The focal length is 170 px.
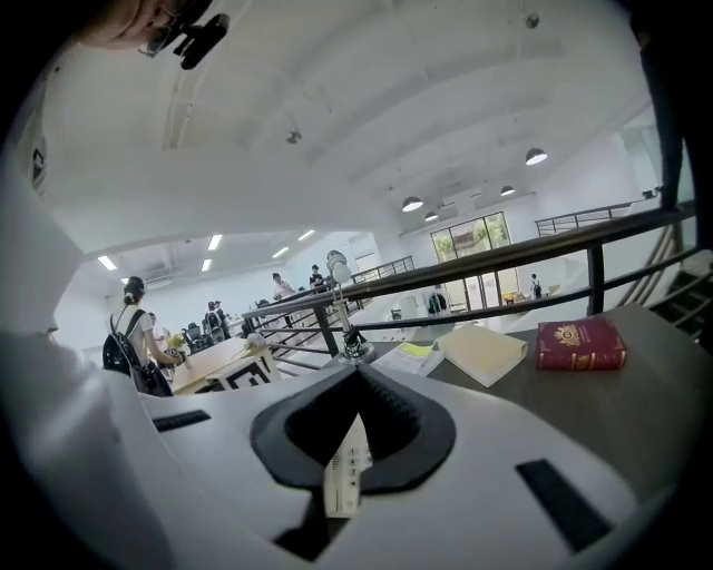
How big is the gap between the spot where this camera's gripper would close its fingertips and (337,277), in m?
0.34

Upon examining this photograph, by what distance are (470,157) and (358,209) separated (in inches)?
141.94

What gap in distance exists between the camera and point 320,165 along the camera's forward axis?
10.626ft

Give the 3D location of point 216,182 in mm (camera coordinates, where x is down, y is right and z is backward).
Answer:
(-1458, -2058, -1776)

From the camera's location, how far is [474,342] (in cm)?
41.2

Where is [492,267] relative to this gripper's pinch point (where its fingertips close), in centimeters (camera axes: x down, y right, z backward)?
(-10.6, 48.1, -39.7)

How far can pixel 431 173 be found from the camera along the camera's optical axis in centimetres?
423.4

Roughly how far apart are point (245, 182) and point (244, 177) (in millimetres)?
79

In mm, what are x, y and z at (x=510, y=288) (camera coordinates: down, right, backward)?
(244, 5927, -5258)

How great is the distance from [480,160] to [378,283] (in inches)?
227.54

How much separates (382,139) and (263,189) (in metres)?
2.58

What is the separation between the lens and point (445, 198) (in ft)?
17.71

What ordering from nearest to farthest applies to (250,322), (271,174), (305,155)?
(250,322) → (271,174) → (305,155)

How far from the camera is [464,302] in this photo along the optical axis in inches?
246.91

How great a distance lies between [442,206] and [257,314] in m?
6.46

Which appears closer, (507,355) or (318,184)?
(507,355)

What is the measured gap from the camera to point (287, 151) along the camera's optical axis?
2586 mm

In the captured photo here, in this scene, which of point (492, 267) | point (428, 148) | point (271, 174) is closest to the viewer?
point (492, 267)

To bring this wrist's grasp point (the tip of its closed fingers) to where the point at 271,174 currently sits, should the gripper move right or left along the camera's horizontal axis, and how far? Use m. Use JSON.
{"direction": "left", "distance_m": 1.545}

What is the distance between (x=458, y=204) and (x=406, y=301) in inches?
155.31

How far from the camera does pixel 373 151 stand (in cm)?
320.4

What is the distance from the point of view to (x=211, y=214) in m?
1.79

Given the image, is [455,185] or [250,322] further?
[455,185]

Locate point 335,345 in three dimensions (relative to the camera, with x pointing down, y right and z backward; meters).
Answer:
(0.431, -0.158, -1.101)

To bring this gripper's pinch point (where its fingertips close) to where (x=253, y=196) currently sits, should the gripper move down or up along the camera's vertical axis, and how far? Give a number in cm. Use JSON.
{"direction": "up", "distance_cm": 144.6}

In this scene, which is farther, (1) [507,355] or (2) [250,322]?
(2) [250,322]

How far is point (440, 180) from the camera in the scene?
467.3 centimetres
